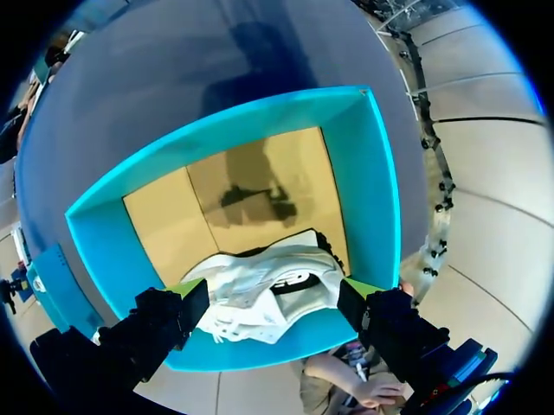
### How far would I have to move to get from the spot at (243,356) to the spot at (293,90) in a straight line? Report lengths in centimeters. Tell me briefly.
Between the spot at (243,356) and the spot at (293,90), the distance is 41.2 centimeters.

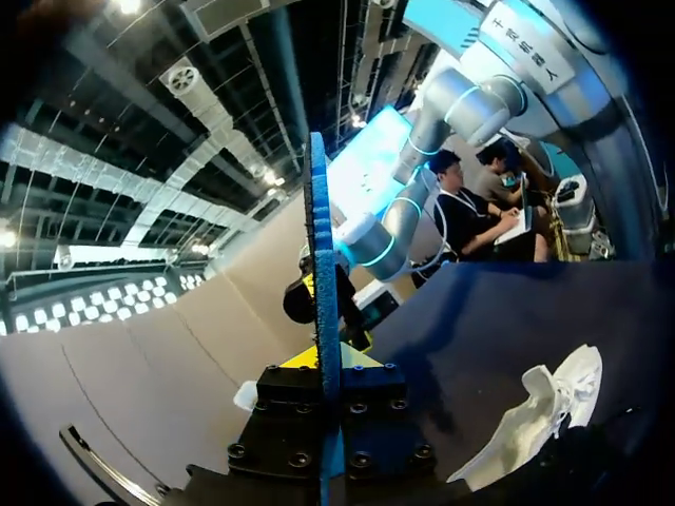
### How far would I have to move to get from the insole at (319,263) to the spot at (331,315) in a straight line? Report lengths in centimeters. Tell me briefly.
Between the insole at (319,263) and the spot at (331,315), the distance is 1.8 centimeters.

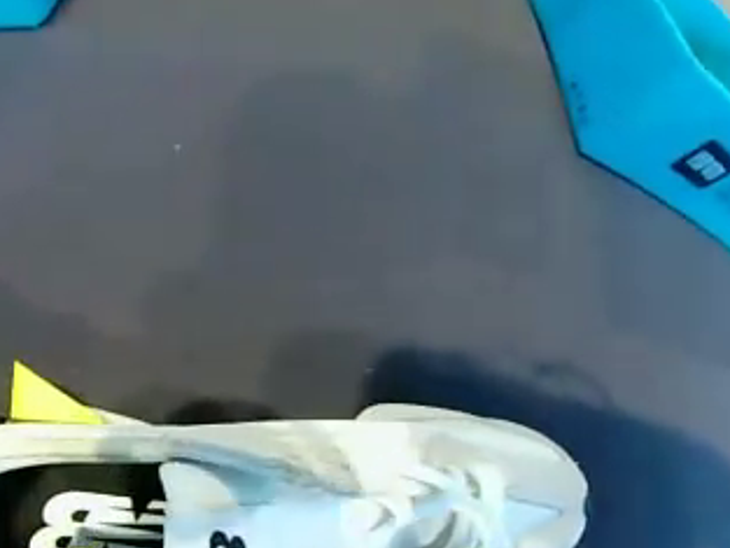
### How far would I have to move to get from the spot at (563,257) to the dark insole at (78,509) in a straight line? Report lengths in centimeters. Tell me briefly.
Between the spot at (563,257) and the dark insole at (78,509), the distance is 32.1 centimeters.

